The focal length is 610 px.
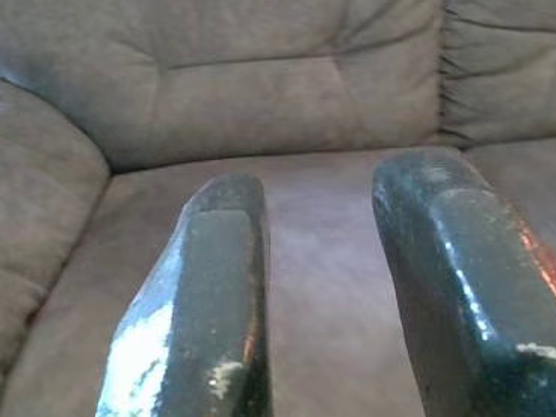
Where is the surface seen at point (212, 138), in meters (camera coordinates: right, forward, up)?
(-0.086, 0.782, 0.091)

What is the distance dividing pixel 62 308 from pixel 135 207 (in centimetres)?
18.6

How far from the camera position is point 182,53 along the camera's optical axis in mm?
759

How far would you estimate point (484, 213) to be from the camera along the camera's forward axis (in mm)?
70

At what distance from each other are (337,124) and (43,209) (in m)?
0.377

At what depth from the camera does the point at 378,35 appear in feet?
2.569

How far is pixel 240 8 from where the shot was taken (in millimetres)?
753

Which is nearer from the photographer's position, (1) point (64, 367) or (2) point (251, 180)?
(2) point (251, 180)

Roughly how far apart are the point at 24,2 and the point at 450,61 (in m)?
0.547

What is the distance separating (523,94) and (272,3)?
35.1 cm

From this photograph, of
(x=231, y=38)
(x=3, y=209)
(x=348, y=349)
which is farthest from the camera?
(x=231, y=38)

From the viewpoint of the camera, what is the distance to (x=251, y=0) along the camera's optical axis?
75.3 cm

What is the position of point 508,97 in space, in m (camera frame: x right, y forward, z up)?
(0.304, 0.814, 0.148)

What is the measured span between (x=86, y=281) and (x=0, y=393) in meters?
0.134

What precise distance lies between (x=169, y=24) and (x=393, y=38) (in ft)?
0.934

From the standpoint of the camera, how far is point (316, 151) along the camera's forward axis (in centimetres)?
79.5

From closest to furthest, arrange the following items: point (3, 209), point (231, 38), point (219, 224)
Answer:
point (219, 224) < point (3, 209) < point (231, 38)

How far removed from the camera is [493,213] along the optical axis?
0.232 ft

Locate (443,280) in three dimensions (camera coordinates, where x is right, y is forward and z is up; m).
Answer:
(0.018, 0.067, -0.008)

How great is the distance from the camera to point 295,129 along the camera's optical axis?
2.576ft

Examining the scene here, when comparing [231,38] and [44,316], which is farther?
[231,38]

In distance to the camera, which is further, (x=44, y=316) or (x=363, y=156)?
(x=363, y=156)

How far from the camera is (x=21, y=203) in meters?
0.594
